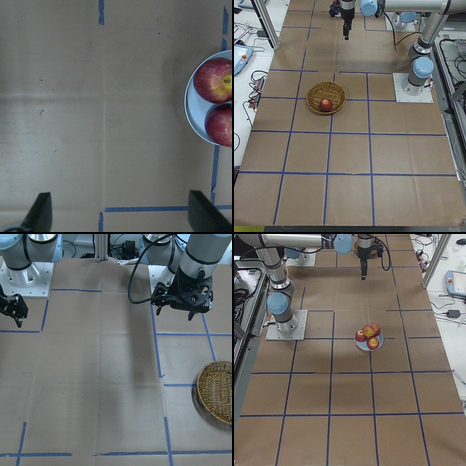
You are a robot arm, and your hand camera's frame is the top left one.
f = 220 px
Quick check: fingertips to the plate at x=191, y=113, along the approach axis, how far (mm)?

I'd say 281mm.

Give me the in-plane correction for aiming the gripper at the plate at x=191, y=113. (Unit: mm)

Go 159mm to the right and 36mm up.

